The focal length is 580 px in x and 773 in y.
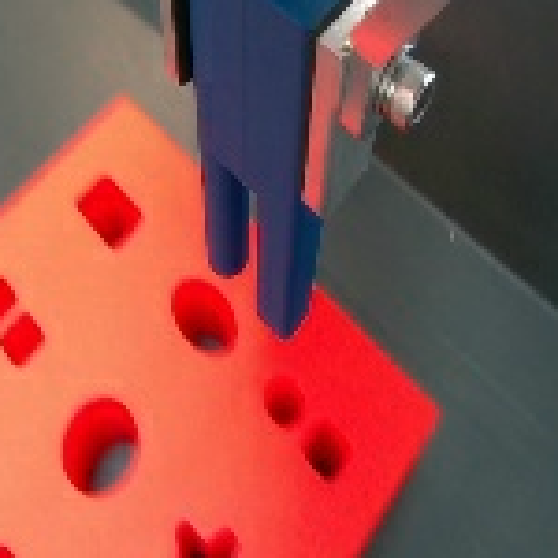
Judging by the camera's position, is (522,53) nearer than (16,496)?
No

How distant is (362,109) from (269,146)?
0.108 feet

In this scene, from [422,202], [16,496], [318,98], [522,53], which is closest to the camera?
[318,98]

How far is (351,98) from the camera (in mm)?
114

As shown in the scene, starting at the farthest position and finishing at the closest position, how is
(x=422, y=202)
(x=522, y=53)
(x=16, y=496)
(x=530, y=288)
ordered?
1. (x=422, y=202)
2. (x=530, y=288)
3. (x=522, y=53)
4. (x=16, y=496)

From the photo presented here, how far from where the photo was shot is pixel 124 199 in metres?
0.328

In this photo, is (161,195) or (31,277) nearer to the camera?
(31,277)

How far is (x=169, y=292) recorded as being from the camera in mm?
300

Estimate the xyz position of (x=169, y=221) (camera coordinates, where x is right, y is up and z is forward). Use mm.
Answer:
(-61, 24, 317)

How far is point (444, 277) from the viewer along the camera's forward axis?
36.5 centimetres

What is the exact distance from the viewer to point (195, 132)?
16.21 inches

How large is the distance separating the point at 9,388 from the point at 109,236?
0.100m

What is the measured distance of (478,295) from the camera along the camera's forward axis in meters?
0.361

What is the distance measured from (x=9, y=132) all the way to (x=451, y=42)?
306 mm

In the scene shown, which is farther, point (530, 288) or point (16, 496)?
point (530, 288)

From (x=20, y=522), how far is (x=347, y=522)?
144mm

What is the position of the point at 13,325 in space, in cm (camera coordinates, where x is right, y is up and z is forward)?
(-13.8, -1.8, 29.1)

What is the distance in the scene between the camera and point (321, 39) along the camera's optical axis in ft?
0.366

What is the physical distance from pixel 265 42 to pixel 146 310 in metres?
0.192

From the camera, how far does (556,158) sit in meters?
0.307

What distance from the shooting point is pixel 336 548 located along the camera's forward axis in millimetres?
255

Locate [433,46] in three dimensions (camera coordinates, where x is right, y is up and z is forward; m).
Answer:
(0.084, 0.096, 0.321)

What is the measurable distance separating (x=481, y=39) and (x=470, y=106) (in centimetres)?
3.3
